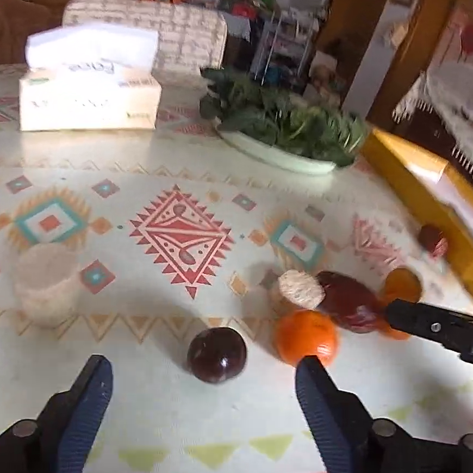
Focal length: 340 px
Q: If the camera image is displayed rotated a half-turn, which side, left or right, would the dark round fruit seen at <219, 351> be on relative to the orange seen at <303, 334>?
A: right
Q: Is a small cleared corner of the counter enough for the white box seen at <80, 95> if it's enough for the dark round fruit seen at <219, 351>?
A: no
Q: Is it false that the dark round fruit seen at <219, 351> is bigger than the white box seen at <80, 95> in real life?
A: yes
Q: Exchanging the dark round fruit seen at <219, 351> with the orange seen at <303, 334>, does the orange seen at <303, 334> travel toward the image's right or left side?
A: left
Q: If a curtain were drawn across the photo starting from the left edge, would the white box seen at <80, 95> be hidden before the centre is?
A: yes
